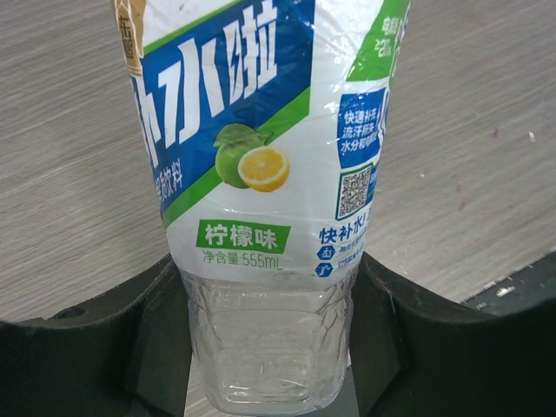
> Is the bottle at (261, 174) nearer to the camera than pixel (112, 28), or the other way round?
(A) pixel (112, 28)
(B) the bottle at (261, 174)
B
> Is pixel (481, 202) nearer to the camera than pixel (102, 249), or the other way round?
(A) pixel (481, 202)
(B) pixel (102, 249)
B
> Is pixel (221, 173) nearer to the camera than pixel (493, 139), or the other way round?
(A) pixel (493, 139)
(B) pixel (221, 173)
B
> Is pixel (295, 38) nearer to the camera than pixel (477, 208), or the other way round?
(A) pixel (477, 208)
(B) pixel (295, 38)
B
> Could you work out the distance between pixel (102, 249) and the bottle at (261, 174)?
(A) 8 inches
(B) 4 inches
A
